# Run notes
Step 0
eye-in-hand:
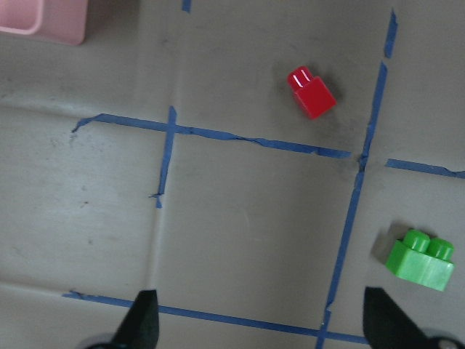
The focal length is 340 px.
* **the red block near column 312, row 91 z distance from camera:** 372 millimeters
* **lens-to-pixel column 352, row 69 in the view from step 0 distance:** 398 millimeters
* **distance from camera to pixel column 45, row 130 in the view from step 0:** 416 millimeters
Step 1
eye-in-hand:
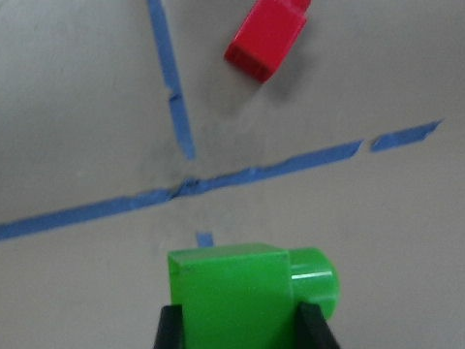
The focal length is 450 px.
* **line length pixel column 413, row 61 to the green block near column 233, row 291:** 237 millimeters
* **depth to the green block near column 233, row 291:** 141 millimeters
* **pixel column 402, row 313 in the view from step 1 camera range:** 306 millimeters
